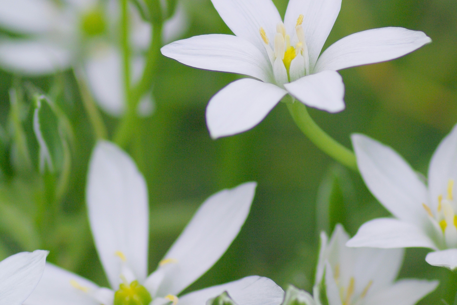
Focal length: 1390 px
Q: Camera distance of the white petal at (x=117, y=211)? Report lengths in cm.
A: Roughly 18.4 cm.
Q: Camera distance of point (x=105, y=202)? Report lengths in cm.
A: Roughly 18.4 cm.
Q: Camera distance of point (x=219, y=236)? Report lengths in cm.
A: Roughly 17.9 cm.
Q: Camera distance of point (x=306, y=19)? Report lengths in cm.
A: Roughly 17.8 cm.
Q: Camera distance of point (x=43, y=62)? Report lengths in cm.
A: Roughly 24.6 cm.
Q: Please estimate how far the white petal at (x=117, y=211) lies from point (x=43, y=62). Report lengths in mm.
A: About 68 mm.
